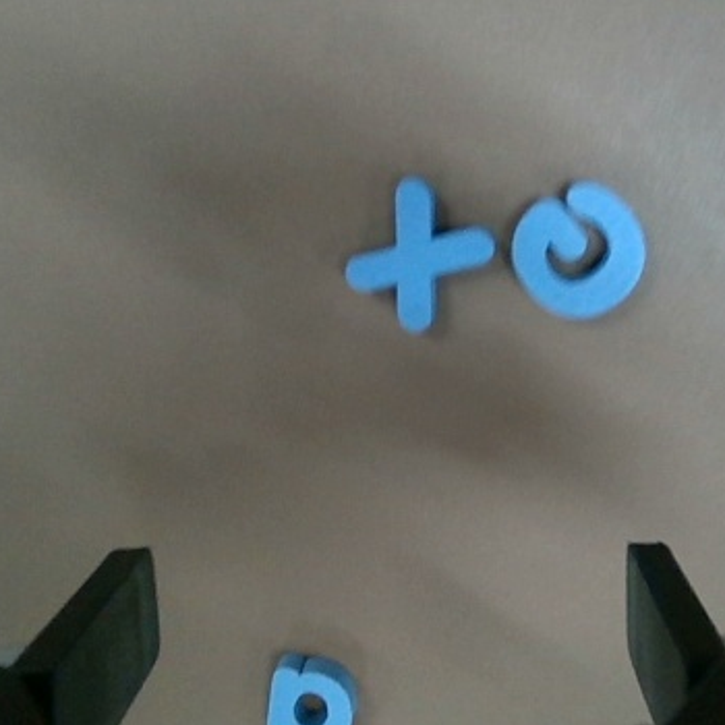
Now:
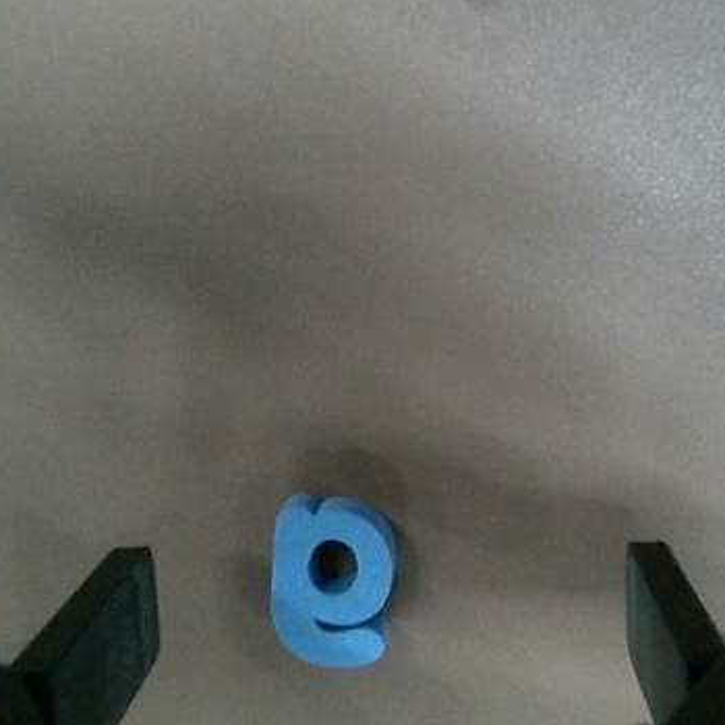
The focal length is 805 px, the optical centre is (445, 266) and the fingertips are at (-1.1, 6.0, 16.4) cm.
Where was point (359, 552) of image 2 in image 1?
[329, 701]
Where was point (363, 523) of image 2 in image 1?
[332, 682]
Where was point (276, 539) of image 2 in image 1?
[272, 688]
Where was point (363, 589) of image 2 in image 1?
out of view
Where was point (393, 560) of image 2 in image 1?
[353, 707]
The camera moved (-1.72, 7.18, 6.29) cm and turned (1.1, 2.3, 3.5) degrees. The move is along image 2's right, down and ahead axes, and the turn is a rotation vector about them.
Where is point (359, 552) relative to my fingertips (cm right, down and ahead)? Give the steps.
Match in image 1: (329, 701)
Lens distortion: small
With the camera's turn undone = (329, 701) rotated by (-1.1, -2.3, -3.5) degrees = (322, 731)
Disparity in y = 731 - 552 = 179 px
Pixels from centre = 731 - 266 = 465 px
Depth = (focal length × move down - pixels from centre × move ahead) / disparity = (805 × 7.18 - 465 × 6.29) / 179 = (5779.9 - 2924.85) / 179 = 2855.05 / 179 = 16.0 cm
Right of the camera = (x - centre x) × depth / focal length = (359 - 445) × 16.0 / 805 = -1.7 cm
Down from the camera = (y - centre y) × depth / focal length = (552 - 266) × 16.0 / 805 = 5.7 cm
From the fingertips = (right, down, depth) - fingertips = (-1.7, 5.7, 16.0) - (-1.1, 6.0, 16.4) = (-0.6, -0.3, -0.4) cm
Between the fingers? yes
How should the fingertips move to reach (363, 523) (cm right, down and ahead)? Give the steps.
Match in image 1: (332, 682)
Lens distortion: small
With the camera's turn undone = (332, 682) rotated by (-1.1, -2.3, -3.5) degrees = (324, 712)
Disparity in y = 712 - 523 = 189 px
Pixels from centre = 712 - 266 = 446 px
Depth = (focal length × move down - pixels from centre × move ahead) / disparity = (805 × 7.18 - 446 × 6.29) / 189 = (5779.9 - 2805.34) / 189 = 2974.56 / 189 = 15.7 cm
Right of the camera = (x - centre x) × depth / focal length = (363 - 445) × 15.7 / 805 = -1.6 cm
Down from the camera = (y - centre y) × depth / focal length = (523 - 266) × 15.7 / 805 = 5.0 cm
From the fingertips = (right, down, depth) - fingertips = (-1.6, 5.0, 15.7) - (-1.1, 6.0, 16.4) = (-0.5, -1.0, -0.7) cm
Between the fingers? maybe
